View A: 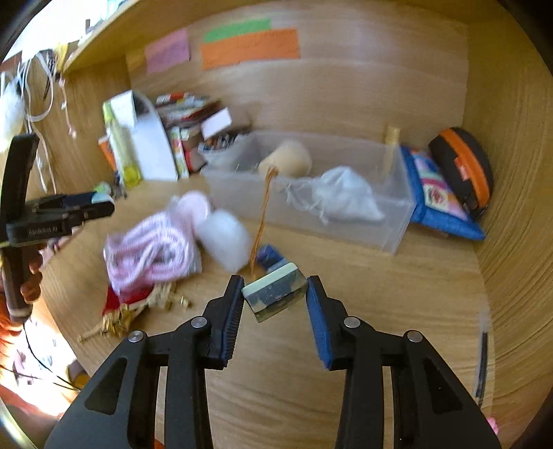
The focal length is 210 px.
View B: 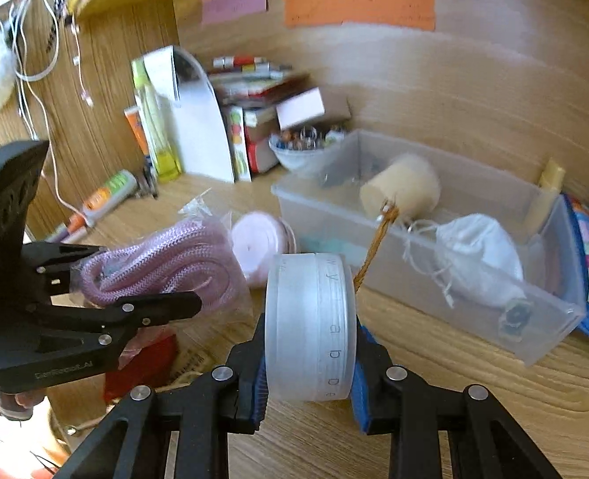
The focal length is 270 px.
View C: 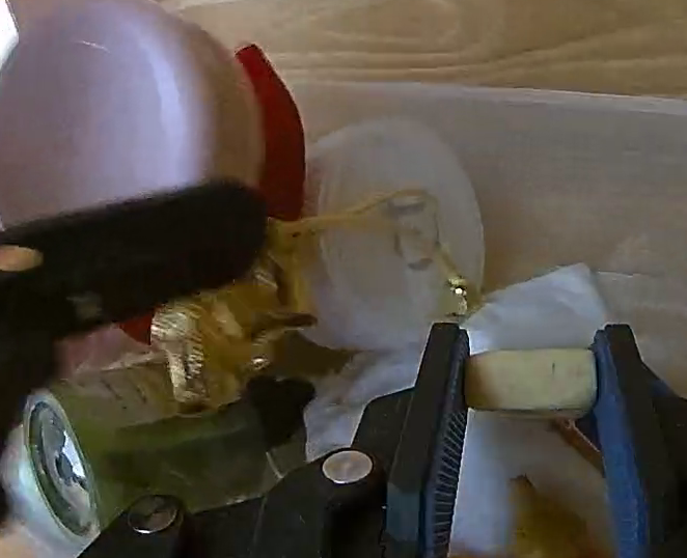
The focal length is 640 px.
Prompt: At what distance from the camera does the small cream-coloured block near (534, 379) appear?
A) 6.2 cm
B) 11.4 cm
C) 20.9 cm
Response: B

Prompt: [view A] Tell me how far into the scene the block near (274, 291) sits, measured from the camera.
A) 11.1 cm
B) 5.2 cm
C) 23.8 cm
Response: A

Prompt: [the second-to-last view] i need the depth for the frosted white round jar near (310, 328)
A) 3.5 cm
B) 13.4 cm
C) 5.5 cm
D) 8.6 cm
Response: D

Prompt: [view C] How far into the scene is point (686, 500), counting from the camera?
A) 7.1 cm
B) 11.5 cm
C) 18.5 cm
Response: A

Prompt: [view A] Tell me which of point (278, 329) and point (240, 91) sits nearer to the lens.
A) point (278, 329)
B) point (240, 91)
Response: A

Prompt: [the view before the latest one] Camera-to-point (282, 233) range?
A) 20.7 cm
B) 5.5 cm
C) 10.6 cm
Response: A

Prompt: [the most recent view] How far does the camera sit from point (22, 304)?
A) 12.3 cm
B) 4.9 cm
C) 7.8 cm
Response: C

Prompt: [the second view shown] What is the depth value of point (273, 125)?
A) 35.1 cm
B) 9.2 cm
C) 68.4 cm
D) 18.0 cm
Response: A

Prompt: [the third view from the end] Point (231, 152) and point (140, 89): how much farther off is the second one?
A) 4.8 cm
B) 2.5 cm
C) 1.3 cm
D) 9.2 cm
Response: D

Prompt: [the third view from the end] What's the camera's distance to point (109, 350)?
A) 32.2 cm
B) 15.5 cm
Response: B

